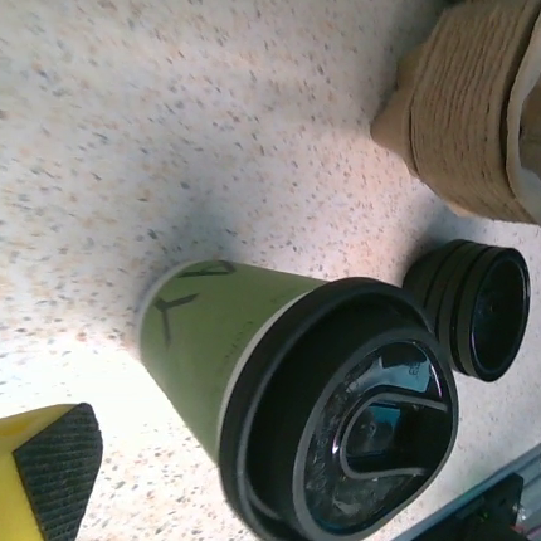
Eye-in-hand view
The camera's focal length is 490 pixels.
How wide do my fingers need to spread to hold the black lid seen at 334,440?
Options: 4.9 in | 3.0 in
3.0 in
